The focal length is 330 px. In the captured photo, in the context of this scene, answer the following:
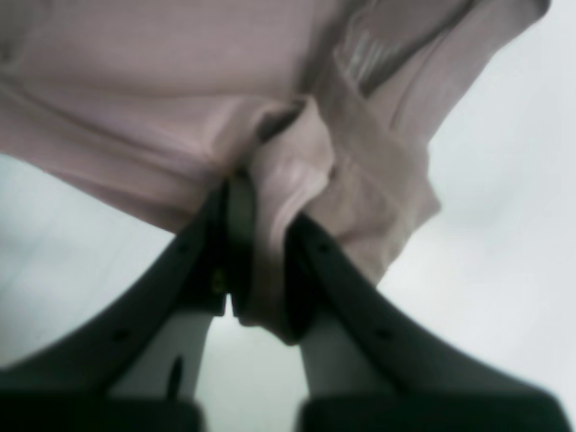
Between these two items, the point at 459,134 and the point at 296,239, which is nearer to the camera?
the point at 296,239

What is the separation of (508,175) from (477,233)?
37 mm

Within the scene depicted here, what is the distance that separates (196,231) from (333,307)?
4.2 centimetres

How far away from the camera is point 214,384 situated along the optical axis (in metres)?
0.212

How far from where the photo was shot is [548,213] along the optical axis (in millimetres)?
203

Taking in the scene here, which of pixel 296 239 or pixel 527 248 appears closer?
pixel 296 239

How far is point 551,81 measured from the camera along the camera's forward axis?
199 mm

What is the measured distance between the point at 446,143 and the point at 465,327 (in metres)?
0.110

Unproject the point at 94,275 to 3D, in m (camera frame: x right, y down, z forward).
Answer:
(-0.127, 0.039, 0.204)

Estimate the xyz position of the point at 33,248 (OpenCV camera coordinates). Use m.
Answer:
(-0.167, 0.021, 0.200)

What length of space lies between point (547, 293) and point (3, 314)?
1.119 feet

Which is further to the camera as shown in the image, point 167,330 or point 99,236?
point 99,236

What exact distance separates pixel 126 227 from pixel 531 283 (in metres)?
0.246

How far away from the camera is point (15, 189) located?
19.6 cm

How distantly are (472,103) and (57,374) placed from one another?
0.226 metres

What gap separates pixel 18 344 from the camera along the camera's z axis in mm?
203

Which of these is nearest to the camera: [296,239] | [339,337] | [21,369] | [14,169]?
[21,369]

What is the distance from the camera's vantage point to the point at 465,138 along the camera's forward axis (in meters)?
0.201

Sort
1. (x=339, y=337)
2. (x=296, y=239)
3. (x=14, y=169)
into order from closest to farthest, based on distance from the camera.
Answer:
(x=339, y=337) < (x=296, y=239) < (x=14, y=169)

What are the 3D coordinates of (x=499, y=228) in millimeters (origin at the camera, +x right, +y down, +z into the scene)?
(122, 8, 204)

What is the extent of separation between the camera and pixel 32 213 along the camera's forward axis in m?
0.198

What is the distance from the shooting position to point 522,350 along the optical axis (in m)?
0.209

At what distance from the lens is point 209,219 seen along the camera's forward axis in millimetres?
94
